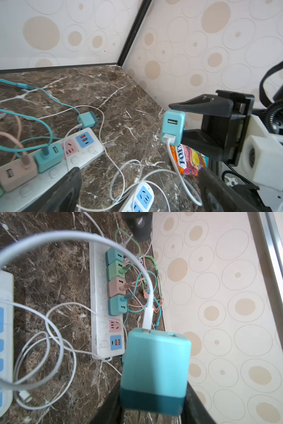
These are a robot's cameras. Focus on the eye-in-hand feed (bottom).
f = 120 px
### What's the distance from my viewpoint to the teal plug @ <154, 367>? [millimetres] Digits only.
71

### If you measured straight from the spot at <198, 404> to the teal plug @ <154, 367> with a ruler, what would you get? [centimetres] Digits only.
3.0

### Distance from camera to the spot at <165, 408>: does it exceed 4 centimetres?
Yes.

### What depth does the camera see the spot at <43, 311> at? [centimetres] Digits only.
24.0

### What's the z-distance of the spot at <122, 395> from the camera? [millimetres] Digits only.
74

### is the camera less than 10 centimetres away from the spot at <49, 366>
No.

